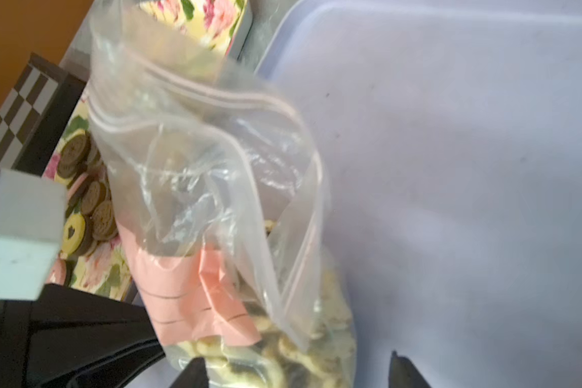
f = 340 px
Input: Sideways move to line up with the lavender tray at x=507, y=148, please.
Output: It comes to 91 mm right.
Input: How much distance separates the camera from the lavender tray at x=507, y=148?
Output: Its depth is about 150 mm.
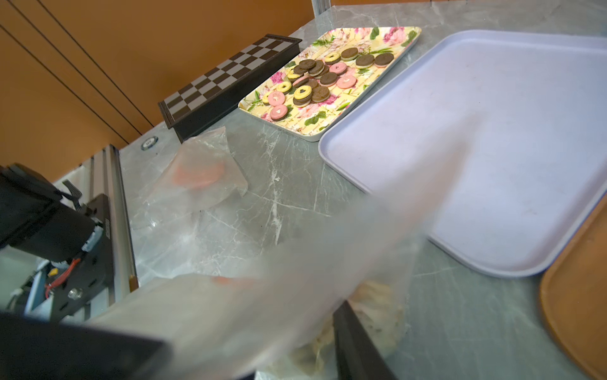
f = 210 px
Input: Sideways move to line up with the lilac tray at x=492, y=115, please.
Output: It comes to 211 mm right.
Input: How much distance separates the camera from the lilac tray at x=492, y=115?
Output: Its depth is about 231 mm.
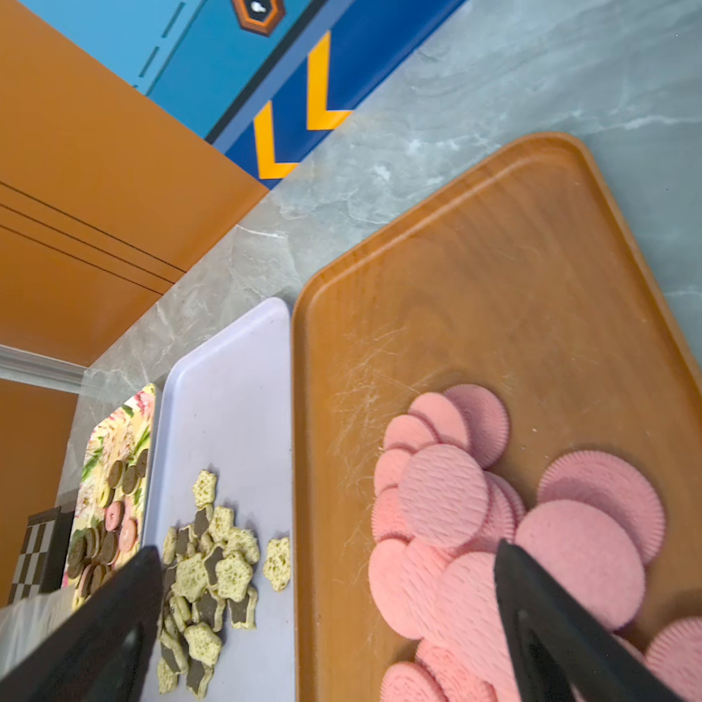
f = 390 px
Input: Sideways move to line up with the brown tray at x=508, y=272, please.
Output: It comes to 98 mm right.
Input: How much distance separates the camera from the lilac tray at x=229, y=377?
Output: Its depth is about 395 mm.
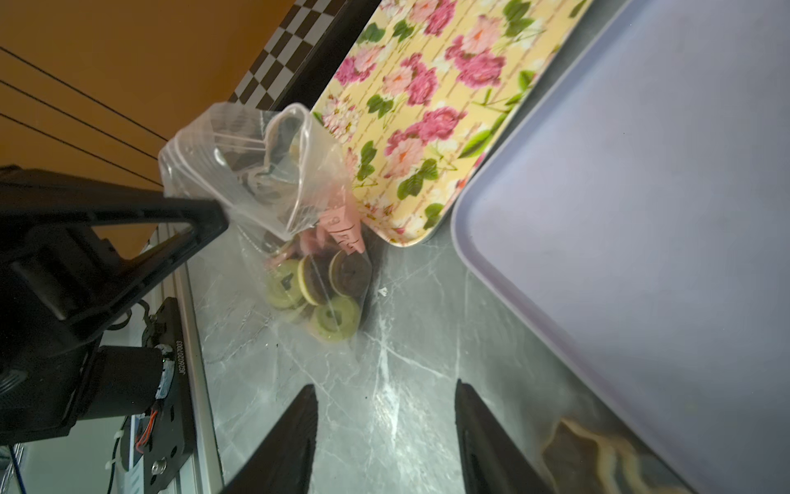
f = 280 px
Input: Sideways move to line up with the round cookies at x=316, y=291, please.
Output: It comes to 45 mm left.
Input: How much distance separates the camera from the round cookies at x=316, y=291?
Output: Its depth is about 174 mm.
